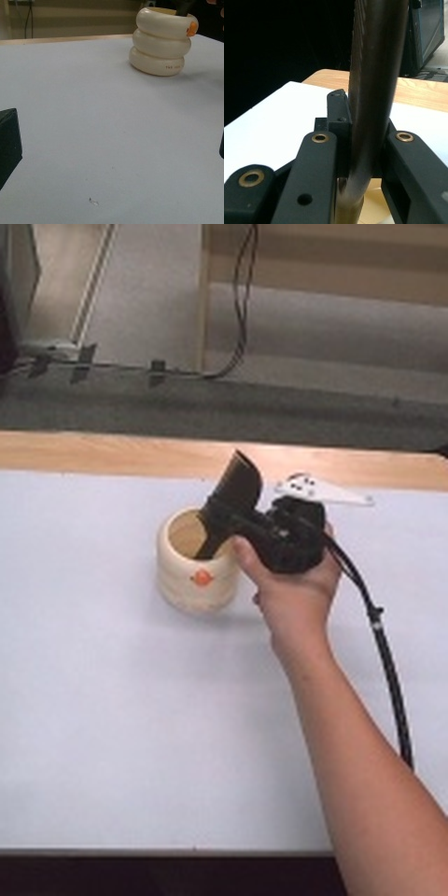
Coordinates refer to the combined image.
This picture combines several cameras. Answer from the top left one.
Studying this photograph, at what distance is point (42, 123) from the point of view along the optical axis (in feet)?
0.700

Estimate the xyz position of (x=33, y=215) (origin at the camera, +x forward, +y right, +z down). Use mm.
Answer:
(136, -54, 71)

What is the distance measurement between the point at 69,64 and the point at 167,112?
188 mm

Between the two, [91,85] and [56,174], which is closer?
[56,174]

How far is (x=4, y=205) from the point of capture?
13.7cm

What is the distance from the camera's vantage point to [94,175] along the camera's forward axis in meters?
0.171

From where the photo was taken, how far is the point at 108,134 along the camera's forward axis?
0.218 m

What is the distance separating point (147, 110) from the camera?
10.57 inches

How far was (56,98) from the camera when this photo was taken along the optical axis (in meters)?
0.259

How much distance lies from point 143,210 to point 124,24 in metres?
1.851

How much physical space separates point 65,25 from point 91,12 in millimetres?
231

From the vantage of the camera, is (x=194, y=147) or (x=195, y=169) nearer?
(x=195, y=169)

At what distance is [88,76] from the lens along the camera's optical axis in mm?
324

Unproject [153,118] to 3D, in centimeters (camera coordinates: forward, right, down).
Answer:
(25.6, 5.1, 0.8)

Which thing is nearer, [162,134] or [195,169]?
[195,169]

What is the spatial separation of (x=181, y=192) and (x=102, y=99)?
150 millimetres

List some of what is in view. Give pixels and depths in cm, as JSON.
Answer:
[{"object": "holder", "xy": [162, 42], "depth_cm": 33.1}]

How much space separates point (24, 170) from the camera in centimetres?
16.3
